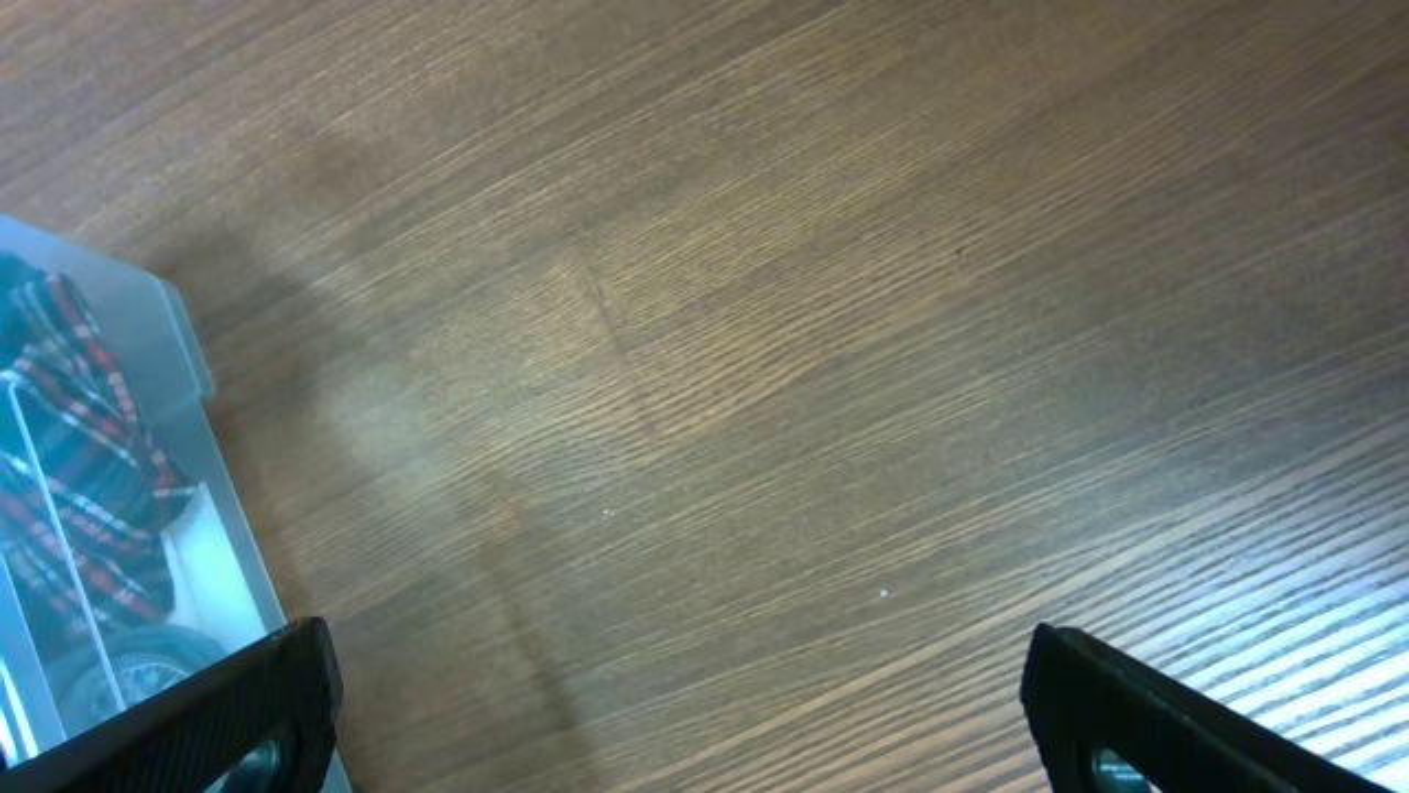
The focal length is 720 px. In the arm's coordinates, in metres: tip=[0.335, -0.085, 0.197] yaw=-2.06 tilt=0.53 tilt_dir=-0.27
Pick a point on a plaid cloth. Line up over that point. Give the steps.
Plaid cloth: at (119, 487)
Spot straight below the gripper: (760, 520)
Gap right in the image ≈ -0.249 m
Gap up in the image ≈ 0.011 m
Image right, in the arm's axes = (cos(yaw), sin(yaw)) = (cos(-2.06), sin(-2.06)) = (-0.470, -0.883)
Image up, in the arm's axes = (-sin(yaw), cos(yaw)) = (0.883, -0.470)
Move = gap right × image right + gap up × image up = -0.249 × (-0.470, -0.883) + 0.011 × (0.883, -0.470) = (0.127, 0.215) m
Target = tip + move = (0.335, -0.085) + (0.127, 0.215) = (0.462, 0.130) m
Length of the move = √(0.127² + 0.215²) = 0.250 m
Already lined up (within 0.02 m)? 0.250 ≥ 0.02, so no
